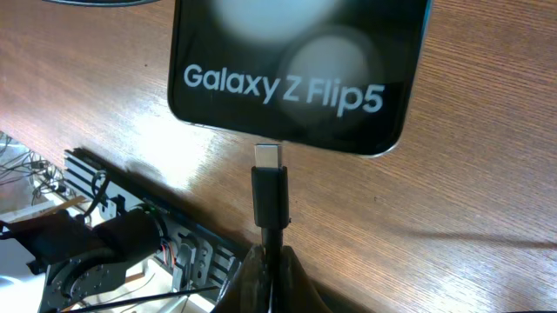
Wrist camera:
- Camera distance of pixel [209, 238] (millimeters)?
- About 336 mm
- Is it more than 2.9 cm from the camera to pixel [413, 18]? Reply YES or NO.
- YES
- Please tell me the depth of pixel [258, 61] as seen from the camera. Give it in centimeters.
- About 7.9 cm
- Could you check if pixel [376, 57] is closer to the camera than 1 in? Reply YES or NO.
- NO
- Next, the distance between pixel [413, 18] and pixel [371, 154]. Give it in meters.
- About 0.033 m
